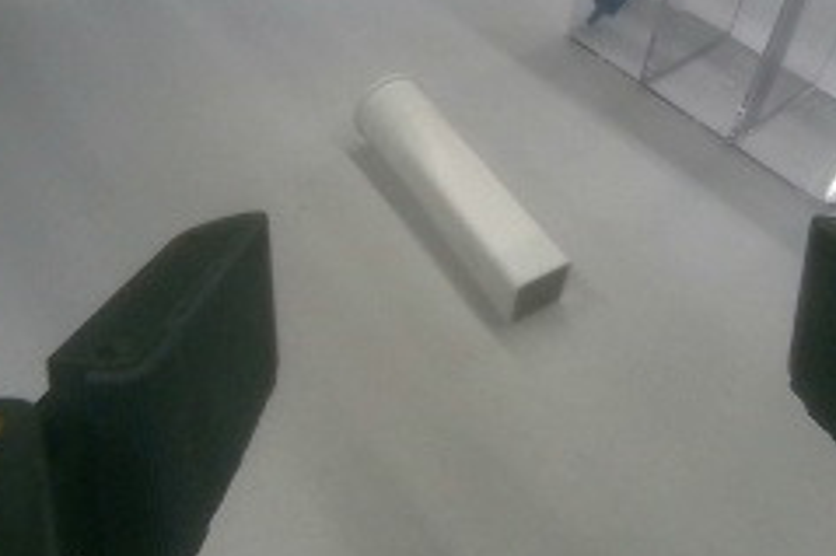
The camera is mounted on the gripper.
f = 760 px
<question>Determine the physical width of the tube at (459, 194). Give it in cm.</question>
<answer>2.2 cm, roughly.</answer>
